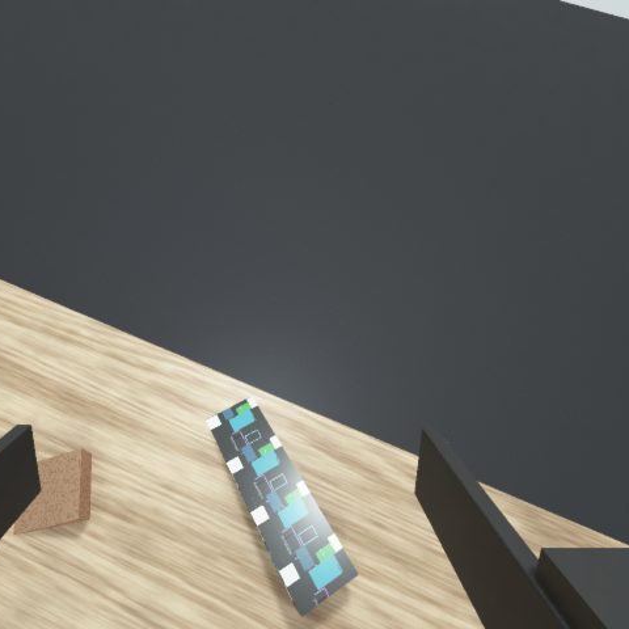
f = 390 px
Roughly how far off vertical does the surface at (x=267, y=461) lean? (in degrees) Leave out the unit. 77
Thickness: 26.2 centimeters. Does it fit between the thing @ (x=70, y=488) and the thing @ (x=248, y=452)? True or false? False
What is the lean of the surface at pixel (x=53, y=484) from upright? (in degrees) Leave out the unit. 66
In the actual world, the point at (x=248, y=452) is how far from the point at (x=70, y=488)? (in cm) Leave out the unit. 18.2
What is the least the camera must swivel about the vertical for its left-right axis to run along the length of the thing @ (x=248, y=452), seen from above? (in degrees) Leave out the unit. 58
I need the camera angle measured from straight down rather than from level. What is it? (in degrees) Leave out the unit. 31
